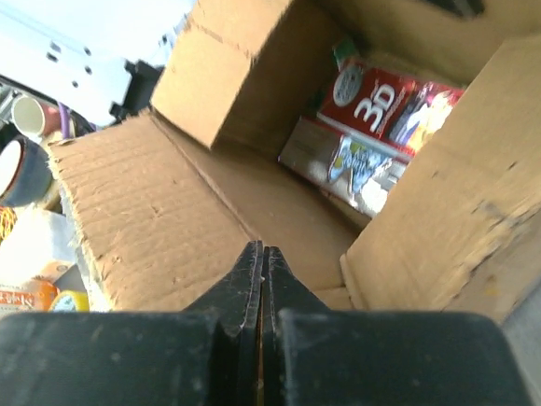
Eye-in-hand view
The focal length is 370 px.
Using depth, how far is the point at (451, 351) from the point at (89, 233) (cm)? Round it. 17 cm
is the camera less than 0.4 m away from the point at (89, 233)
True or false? true
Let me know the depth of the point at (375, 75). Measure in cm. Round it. 30 cm
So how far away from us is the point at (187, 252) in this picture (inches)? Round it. 7 in
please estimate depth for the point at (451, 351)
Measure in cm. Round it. 3 cm
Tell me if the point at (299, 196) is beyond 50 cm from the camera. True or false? false
